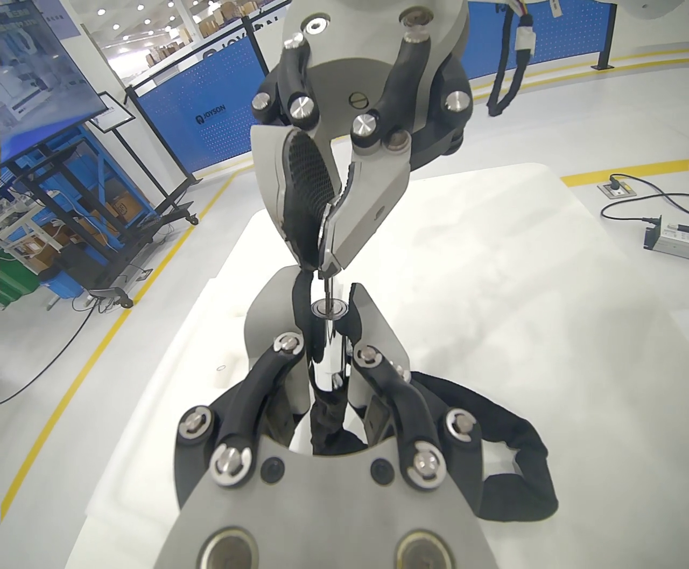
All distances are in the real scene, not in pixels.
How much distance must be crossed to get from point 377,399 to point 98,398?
1.774 m

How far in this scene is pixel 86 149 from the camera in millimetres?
2146

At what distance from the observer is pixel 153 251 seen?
2265 mm

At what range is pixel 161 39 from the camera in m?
2.734

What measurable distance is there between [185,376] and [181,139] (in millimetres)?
3473

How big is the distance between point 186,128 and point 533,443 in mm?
3630

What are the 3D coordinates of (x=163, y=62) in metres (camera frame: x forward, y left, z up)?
(2.382, 1.659, 2.266)

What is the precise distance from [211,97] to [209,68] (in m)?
0.252

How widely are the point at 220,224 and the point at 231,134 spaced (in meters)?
1.305

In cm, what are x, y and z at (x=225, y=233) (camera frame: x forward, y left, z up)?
(201.2, 81.8, 44.0)

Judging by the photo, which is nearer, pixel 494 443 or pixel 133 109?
pixel 494 443

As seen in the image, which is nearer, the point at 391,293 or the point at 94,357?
the point at 391,293

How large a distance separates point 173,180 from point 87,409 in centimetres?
268.7

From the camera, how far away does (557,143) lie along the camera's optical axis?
1412mm

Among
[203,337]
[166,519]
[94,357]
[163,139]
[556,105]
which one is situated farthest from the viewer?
[163,139]

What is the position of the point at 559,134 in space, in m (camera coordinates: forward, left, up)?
(1.458, -1.402, 0.942)

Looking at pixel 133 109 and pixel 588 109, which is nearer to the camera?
pixel 588 109

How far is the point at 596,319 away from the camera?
9.53 inches

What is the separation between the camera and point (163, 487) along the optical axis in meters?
0.228

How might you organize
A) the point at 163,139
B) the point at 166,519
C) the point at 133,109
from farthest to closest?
the point at 163,139 → the point at 133,109 → the point at 166,519

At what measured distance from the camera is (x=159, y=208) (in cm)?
270.2

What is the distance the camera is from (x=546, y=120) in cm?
159.2

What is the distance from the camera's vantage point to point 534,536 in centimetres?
16.0
